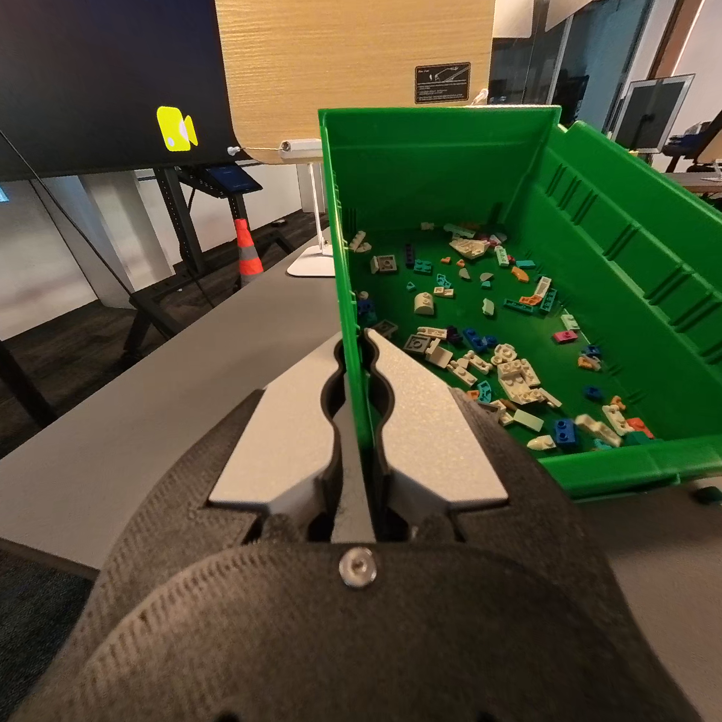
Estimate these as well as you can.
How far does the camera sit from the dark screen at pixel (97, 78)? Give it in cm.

93.8 centimeters.

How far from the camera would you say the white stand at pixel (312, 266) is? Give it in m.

0.502 meters.

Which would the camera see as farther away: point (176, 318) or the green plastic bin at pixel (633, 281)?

Point (176, 318).

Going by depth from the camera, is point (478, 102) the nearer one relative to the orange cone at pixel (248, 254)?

Yes.

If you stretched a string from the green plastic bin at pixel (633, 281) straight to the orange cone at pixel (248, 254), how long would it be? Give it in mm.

1458 millimeters.

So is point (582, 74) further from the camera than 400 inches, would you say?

No.

